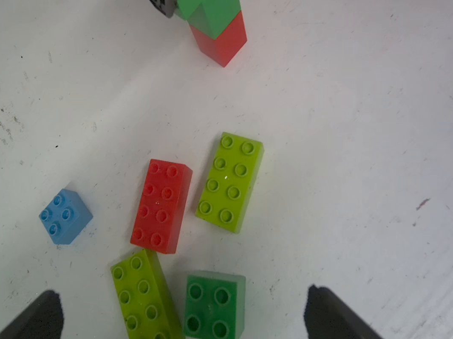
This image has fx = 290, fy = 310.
If this shot were printed on clear film and looked at from the front, would the blue square at (65,216) appear on the right or left of the dark green square at (214,307)? Answer: left
Pushed sideways the long way to the frame's border, which border does the blue square at (65,216) hit, right or left? Answer: right
If this photo were flipped upside down, would the blue square at (65,216) appear above the dark green square at (214,307)? Answer: no
If you swept your eyes down from the top edge of the picture, which of the dark green square at (214,307) or the blue square at (65,216) would you come to first? Answer: the blue square
